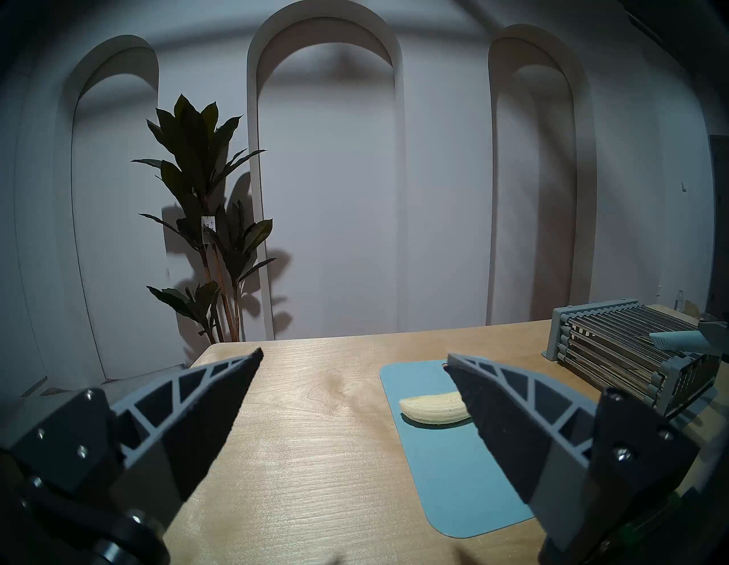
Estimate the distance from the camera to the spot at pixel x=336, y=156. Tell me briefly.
The spot at pixel x=336, y=156 sits about 155 cm away.
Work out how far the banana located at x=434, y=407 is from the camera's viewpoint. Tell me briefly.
Depth: 31 cm.
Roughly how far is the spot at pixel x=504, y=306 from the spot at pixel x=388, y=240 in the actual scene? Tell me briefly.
Close to 94 cm.
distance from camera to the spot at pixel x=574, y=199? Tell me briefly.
I'd say 173 cm.
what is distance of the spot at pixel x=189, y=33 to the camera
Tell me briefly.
Close to 115 cm.
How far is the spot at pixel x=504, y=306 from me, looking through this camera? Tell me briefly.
It's 183 cm away.
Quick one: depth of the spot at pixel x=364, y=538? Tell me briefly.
19 cm.
